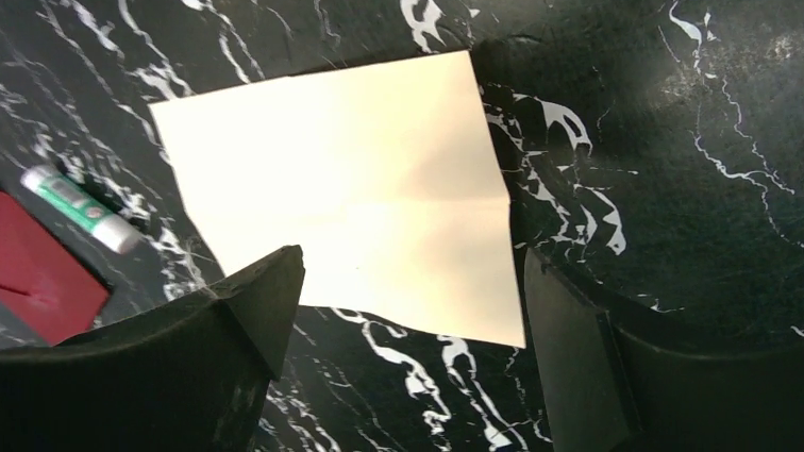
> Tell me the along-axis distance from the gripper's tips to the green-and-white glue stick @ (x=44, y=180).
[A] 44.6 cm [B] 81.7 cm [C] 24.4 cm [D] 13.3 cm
D
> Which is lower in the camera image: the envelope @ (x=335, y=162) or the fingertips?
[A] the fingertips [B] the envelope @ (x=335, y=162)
A
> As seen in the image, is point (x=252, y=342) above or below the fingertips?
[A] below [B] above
A
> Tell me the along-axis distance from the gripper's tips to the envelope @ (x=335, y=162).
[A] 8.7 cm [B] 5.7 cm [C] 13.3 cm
A
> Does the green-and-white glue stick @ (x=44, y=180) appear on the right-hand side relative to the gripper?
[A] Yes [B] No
B
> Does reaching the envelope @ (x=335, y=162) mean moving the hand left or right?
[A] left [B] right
A
